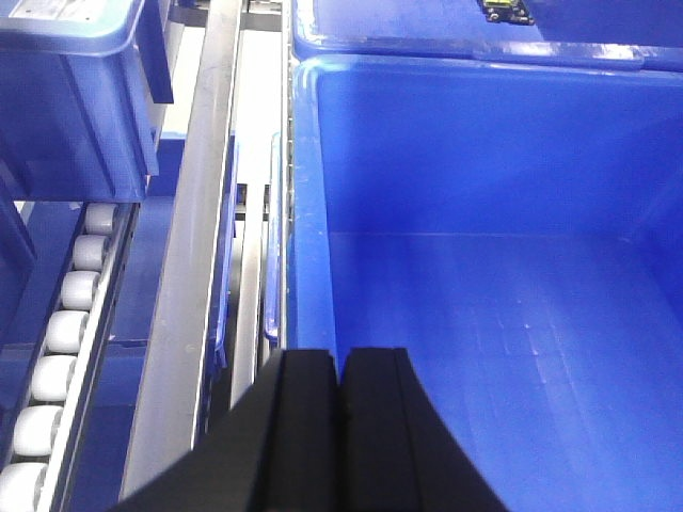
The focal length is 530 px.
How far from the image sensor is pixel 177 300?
366 millimetres

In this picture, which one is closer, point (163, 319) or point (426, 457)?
point (426, 457)

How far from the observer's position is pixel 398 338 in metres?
0.403

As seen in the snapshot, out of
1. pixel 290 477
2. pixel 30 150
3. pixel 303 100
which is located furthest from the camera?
pixel 30 150

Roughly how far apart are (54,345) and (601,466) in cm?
38.5

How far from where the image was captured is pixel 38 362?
1.191 ft

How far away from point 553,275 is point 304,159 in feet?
0.917

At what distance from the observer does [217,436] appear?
0.083 m

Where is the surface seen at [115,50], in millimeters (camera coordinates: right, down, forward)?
(-135, -116, 338)

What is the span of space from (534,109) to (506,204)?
9.8cm

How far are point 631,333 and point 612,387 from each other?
58 millimetres

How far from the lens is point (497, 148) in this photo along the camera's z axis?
401mm

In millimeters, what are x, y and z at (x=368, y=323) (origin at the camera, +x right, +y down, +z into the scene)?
(31, 71, 409)

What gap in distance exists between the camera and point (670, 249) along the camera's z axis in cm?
44.5

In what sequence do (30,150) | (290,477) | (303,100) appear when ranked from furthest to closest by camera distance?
(30,150) → (303,100) → (290,477)

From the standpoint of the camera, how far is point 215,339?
36.5 centimetres

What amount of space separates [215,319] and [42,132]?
192 millimetres

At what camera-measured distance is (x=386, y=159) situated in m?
0.400

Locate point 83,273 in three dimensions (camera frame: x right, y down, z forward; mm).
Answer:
(-197, 33, 427)

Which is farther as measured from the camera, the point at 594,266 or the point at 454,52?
the point at 594,266

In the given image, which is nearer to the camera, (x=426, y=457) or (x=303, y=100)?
(x=426, y=457)

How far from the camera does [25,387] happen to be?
0.351m
